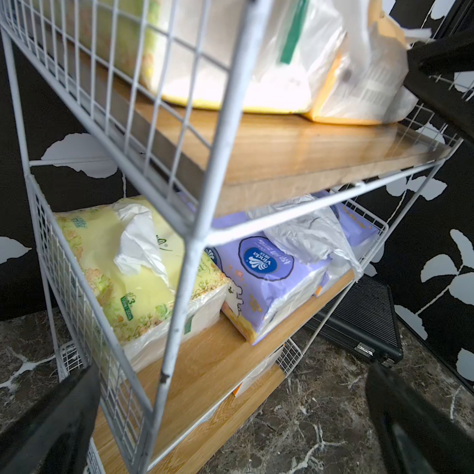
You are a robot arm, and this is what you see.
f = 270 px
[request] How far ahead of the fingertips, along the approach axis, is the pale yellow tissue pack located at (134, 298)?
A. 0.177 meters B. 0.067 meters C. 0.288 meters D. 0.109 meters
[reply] B
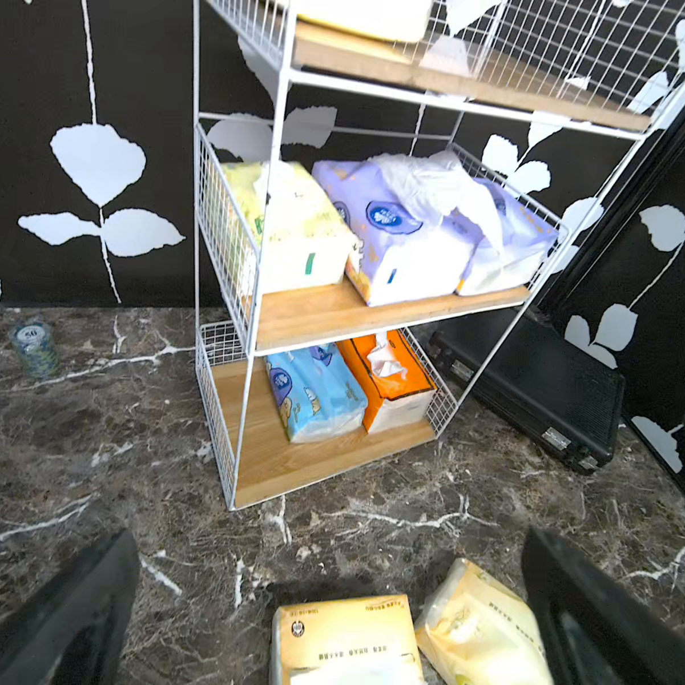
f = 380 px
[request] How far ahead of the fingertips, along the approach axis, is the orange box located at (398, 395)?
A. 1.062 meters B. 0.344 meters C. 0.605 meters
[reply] B
